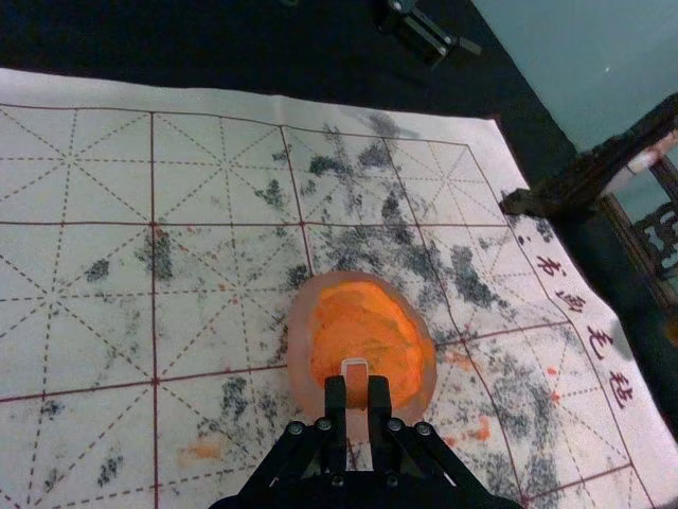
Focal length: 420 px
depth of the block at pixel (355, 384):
15.3 centimetres
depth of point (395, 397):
23.5 centimetres
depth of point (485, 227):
36.2 centimetres
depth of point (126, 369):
21.5 centimetres
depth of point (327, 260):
29.1 centimetres
